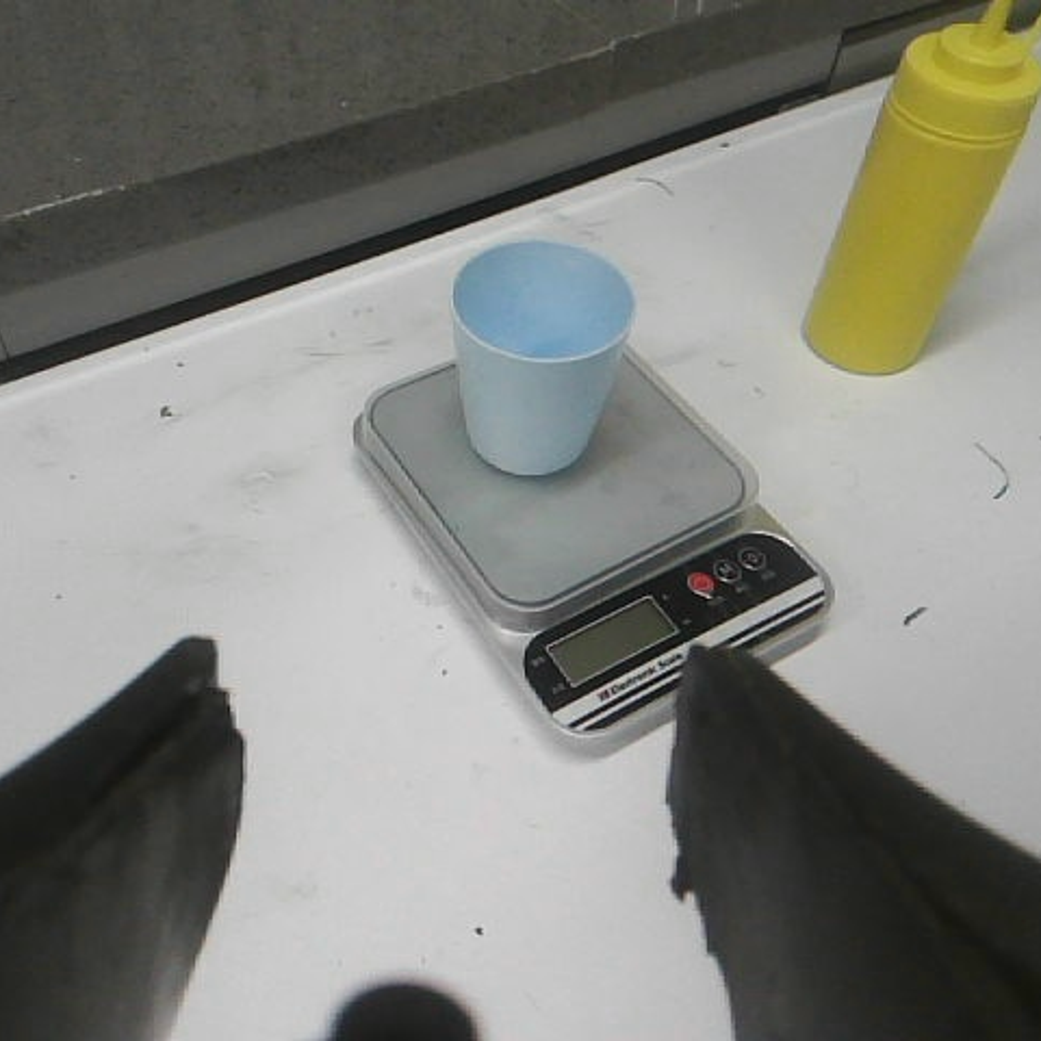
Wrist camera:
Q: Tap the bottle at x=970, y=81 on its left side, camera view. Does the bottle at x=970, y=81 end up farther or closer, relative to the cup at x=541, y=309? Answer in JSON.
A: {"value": "farther"}
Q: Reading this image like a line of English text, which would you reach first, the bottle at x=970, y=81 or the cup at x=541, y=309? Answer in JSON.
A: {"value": "the cup"}
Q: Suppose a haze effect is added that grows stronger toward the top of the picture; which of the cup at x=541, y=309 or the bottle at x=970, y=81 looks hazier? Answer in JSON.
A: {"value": "the bottle"}
